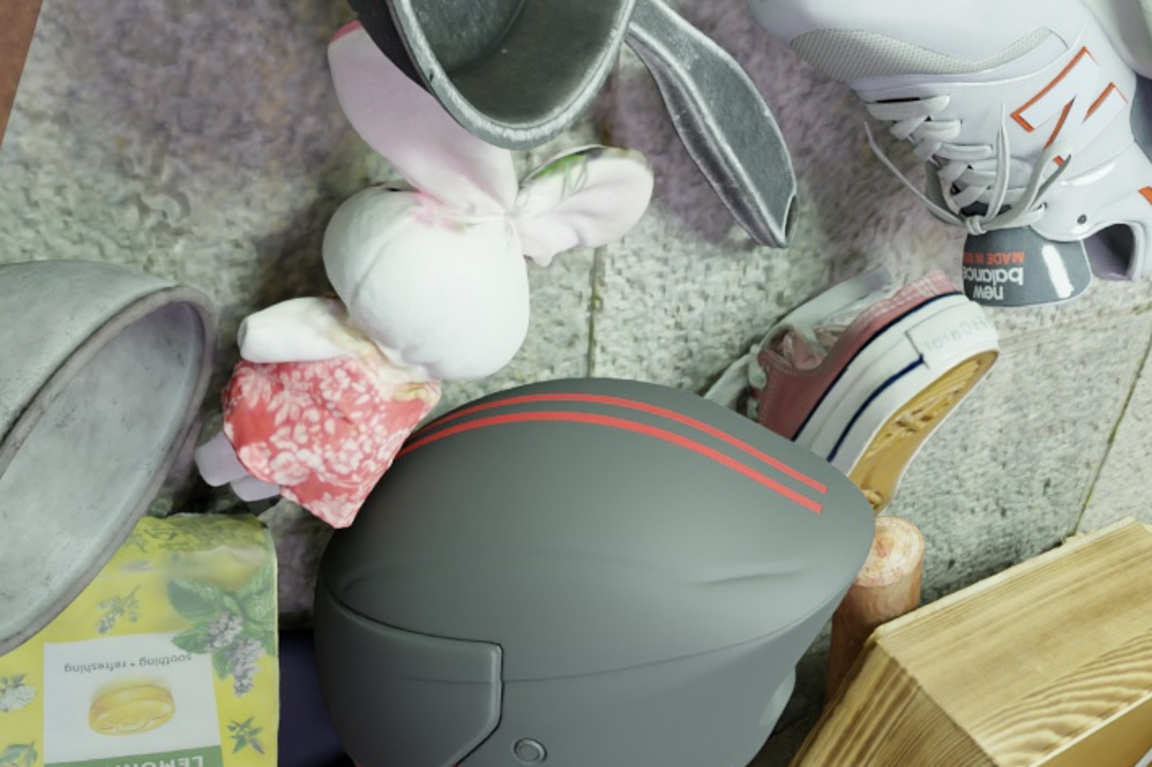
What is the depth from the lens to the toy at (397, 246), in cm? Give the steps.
Edge pixels: (433, 98), (247, 502)
True size across the view: about 16.0 cm
Size in the image = sqrt((433 - 247)^2 + (502 - 98)^2) = 445 px
Focal length: about 1490 px
Distance = focal length * true size / size in the image = 1490 * 16.0 / 445 = 53.6 cm
